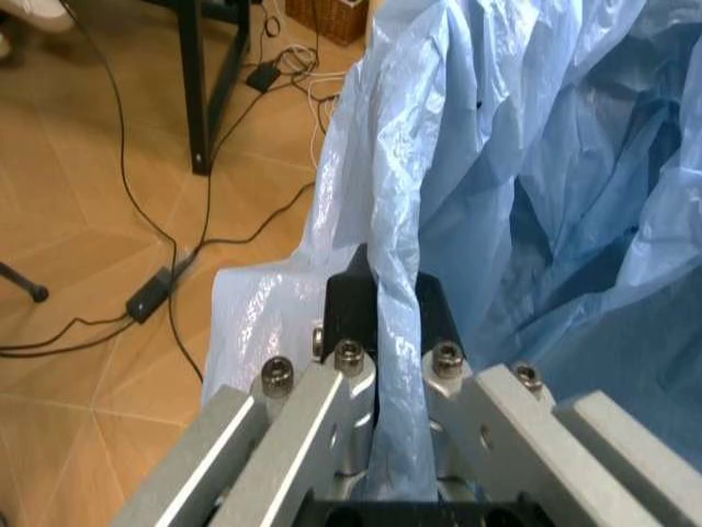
Pixel [192, 202] appears at a camera distance of 116.3 centimetres.
Pixel [24, 199] sits 104.2 centimetres from the camera.
Of pixel [58, 177] and pixel [161, 89], the lower depth value goes to pixel [58, 177].
From the lens, pixel [165, 401] is about 84.5 centimetres away.
In this image, the depth of pixel [127, 44] is roughly 153.3 centimetres.
Pixel [482, 249] lies at roughly 17.2 centimetres from the camera.
The distance of pixel [161, 89] from pixel [127, 44] is about 29.9 centimetres.
